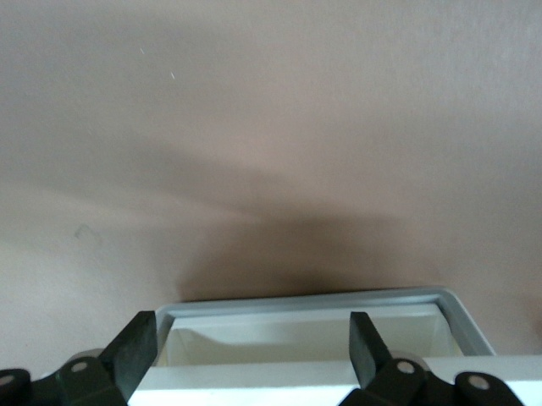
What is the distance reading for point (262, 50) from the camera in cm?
22.2

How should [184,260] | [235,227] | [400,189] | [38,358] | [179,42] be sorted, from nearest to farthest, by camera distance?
[179,42] → [400,189] → [235,227] → [184,260] → [38,358]

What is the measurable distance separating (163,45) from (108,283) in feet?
0.784

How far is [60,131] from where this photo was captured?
0.260 metres

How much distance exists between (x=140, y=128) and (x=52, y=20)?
0.286 ft

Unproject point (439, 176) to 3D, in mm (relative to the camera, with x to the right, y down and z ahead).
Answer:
(129, -24, 256)

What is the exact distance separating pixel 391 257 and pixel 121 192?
24.5 cm

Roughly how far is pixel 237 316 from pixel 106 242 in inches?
5.64

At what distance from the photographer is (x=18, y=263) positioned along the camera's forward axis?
1.084 ft

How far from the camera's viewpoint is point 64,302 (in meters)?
0.352

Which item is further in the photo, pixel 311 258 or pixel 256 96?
pixel 311 258

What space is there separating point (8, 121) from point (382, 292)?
0.352 metres

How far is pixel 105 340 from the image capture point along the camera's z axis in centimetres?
37.7

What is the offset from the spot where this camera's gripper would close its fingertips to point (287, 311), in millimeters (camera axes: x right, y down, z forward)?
(23, 37, 145)

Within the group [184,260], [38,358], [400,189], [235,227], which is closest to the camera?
[400,189]

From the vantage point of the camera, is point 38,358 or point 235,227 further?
point 38,358

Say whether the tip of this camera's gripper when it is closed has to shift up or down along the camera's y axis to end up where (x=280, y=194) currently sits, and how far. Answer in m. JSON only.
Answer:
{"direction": "up", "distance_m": 0.072}

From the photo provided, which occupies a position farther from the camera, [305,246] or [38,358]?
[38,358]

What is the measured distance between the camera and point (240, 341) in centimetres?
32.2

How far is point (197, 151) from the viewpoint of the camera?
260 millimetres

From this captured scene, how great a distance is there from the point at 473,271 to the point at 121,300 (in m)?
0.349

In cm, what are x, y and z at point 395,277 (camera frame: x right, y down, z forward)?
(11.4, 6.7, 30.6)

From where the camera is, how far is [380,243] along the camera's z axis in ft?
0.948

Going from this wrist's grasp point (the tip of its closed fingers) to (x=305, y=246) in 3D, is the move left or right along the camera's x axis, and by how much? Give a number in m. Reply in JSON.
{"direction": "right", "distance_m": 0.039}

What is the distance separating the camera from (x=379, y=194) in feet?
0.876

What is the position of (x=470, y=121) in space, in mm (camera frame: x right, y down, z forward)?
(141, -61, 234)

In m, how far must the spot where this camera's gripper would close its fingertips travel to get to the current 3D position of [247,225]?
0.134
